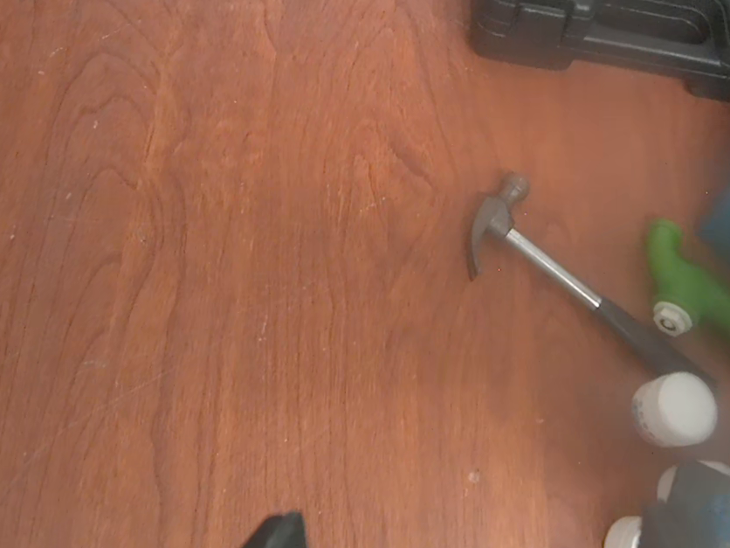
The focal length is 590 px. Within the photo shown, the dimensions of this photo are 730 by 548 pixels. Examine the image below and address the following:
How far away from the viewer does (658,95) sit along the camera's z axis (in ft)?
1.22

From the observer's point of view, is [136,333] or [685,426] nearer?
[685,426]

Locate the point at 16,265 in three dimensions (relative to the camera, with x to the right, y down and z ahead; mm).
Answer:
(-178, -8, 353)

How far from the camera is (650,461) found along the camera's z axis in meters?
0.31

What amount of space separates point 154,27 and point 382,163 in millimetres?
170

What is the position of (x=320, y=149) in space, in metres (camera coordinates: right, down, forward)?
(-0.024, -0.073, 0.369)

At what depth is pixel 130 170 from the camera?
36.7 centimetres

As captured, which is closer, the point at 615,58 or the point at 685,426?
the point at 685,426

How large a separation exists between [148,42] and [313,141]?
12.2 centimetres

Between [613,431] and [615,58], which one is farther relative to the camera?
[615,58]

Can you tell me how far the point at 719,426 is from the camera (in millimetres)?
316

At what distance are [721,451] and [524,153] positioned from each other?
201mm

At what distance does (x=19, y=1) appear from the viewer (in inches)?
15.71

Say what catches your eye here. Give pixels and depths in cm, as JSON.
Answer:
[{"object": "small hammer", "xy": [547, 263], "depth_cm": 33.5}, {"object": "green toy drill", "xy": [710, 303], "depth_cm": 32.1}]

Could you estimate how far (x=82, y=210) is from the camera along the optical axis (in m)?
0.36

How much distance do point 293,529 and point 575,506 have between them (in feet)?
0.85

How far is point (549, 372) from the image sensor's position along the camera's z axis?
0.33 metres

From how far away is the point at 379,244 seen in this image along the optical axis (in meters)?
0.35
